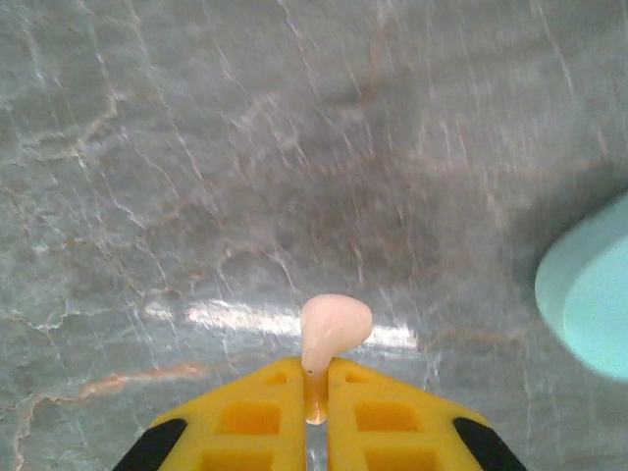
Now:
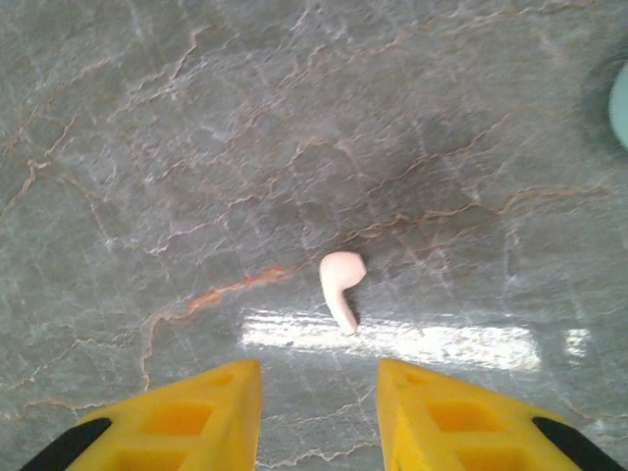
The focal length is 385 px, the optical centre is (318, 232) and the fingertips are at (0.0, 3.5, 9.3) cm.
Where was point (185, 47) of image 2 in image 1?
[102, 111]
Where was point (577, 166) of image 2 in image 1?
[499, 317]
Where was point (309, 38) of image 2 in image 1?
[255, 139]
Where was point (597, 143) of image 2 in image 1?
[519, 301]
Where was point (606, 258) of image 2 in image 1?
[509, 397]
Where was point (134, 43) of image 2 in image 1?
[33, 88]
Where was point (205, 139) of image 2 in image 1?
[118, 219]
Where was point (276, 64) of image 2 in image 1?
[213, 157]
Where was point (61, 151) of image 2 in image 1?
out of view
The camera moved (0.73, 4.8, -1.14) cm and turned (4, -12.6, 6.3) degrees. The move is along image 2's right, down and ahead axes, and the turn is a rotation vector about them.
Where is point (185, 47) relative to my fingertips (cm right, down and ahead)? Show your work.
Match in image 1: (102, 111)
Lens distortion: small
Without the rotation = (102, 111) rotated by (-4, 12.6, -6.3) degrees = (196, 167)
Parallax in y = 167 - 47 = 120 px
Pixels from centre = 167 - 232 = -65 px
Depth = (focal length × move down - pixels from centre × move ahead) / parallax = (385 × 4.8 - (-65) × (-1.14)) / 120 = (1848 - 74.1) / 120 = 1773.9 / 120 = 14.8 cm
Right of the camera = (x - centre x) × depth / focal length = (185 - 318) × 14.8 / 385 = -5.1 cm
Down from the camera = (y - centre y) × depth / focal length = (47 - 232) × 14.8 / 385 = -7.1 cm
Offset = (right, down, depth) - fingertips = (-5.1, -7.1, 14.8) - (0.0, 3.5, 9.3) = (-5.1, -10.6, 5.5) cm
Between the fingers? no
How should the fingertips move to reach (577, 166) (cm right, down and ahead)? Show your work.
Match in image 1: (499, 317)
Lens distortion: small
Without the rotation = (499, 317) rotated by (-4, 12.6, -6.3) degrees = (633, 332)
Parallax in y = 332 - 166 = 166 px
Pixels from centre = 332 - 232 = 100 px
Depth = (focal length × move down - pixels from centre × move ahead) / parallax = (385 × 4.8 - 100 × (-1.14)) / 166 = (1848 - (-114)) / 166 = 1962 / 166 = 11.8 cm
Right of the camera ≈ 8.1 cm
Down from the camera ≈ -2.0 cm
Offset = (right, down, depth) - fingertips = (8.1, -2.0, 11.8) - (0.0, 3.5, 9.3) = (8.1, -5.5, 2.5) cm
Between the fingers? no
